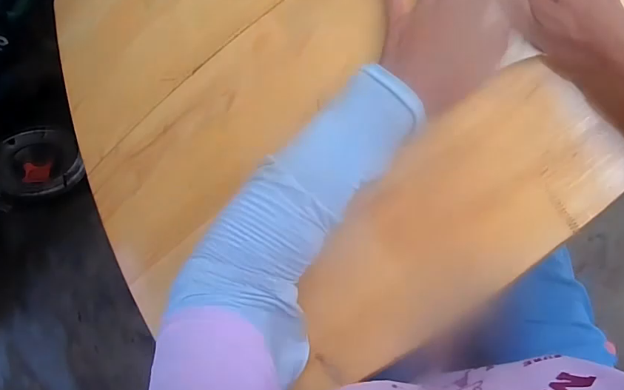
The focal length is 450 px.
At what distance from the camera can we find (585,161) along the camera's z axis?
0.315m

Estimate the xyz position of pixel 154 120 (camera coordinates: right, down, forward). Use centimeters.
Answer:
(-17.8, -7.4, 47.8)

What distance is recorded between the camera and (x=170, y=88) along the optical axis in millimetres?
474

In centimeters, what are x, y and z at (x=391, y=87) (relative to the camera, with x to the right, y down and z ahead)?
(5.8, -8.0, 32.7)

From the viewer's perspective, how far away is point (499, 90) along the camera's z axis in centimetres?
33.6

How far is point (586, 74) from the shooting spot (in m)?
0.295

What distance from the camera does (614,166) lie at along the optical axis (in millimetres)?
307

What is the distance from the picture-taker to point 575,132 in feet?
1.035

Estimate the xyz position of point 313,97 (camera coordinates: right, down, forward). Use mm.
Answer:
(0, -88, 411)

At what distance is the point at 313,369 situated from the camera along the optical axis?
1.287ft

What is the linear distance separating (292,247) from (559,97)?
0.242m

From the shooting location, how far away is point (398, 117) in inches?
12.98

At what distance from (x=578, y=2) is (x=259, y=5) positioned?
312 mm

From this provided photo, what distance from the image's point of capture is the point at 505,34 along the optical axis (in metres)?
0.330
